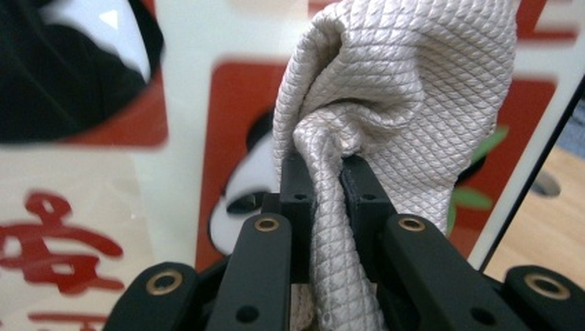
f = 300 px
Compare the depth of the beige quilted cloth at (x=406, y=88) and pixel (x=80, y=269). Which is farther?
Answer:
pixel (x=80, y=269)
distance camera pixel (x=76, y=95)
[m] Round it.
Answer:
0.09 meters
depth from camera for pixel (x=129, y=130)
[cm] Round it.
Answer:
10 centimeters
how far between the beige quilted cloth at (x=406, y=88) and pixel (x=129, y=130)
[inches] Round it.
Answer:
3 inches
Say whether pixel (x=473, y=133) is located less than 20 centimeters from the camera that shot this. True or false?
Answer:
true
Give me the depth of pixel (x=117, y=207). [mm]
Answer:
112 millimeters
